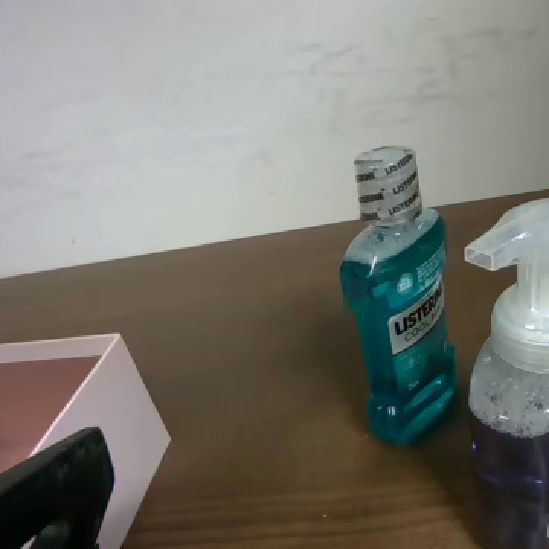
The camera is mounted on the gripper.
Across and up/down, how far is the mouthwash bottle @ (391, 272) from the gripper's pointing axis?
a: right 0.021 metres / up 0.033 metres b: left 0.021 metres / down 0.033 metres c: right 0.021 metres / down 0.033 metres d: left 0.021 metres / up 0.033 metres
c
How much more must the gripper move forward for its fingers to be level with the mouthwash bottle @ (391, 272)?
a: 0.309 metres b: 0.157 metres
b
